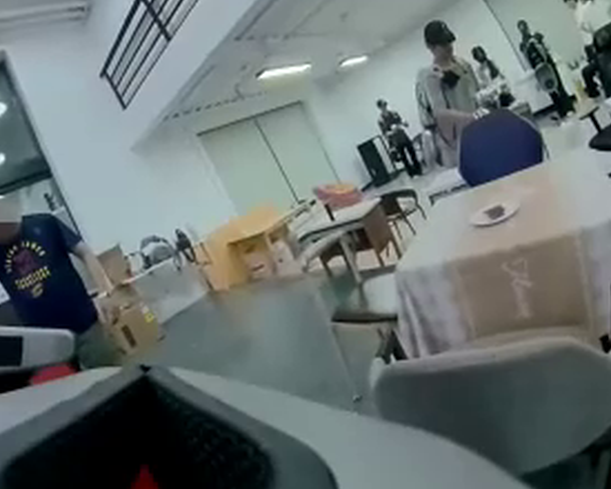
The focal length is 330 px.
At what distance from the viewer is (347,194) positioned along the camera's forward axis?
5.539 metres

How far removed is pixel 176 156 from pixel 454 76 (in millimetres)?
3742

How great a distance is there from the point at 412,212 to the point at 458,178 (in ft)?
4.398

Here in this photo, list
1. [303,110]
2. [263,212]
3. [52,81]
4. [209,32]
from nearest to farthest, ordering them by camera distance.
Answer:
[209,32] < [52,81] < [263,212] < [303,110]

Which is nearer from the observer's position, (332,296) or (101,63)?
(332,296)

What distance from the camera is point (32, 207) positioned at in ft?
10.498

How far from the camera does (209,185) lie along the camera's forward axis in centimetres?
505.5

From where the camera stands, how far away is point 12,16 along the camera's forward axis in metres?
2.599

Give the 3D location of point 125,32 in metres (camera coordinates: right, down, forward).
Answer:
(-2.008, -2.673, 3.242)

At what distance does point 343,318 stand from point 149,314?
2.544m

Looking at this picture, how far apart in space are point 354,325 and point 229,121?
16.365 feet

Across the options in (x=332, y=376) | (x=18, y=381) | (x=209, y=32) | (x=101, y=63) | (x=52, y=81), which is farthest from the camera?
(x=101, y=63)

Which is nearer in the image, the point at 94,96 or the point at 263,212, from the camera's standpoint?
the point at 94,96

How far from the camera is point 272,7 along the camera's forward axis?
3.048m

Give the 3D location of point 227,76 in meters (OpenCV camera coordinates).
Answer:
(-0.910, -2.265, 4.177)

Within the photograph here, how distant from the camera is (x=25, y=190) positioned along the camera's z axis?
10.320 ft

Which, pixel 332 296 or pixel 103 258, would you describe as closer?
pixel 332 296

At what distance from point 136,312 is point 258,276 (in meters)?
2.062

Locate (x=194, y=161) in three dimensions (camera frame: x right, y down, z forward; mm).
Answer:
(-1644, -1288, 4909)

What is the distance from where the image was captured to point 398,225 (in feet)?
12.993

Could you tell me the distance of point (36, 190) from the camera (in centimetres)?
326.1

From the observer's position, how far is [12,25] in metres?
2.731

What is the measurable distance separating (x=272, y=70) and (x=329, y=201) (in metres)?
2.328
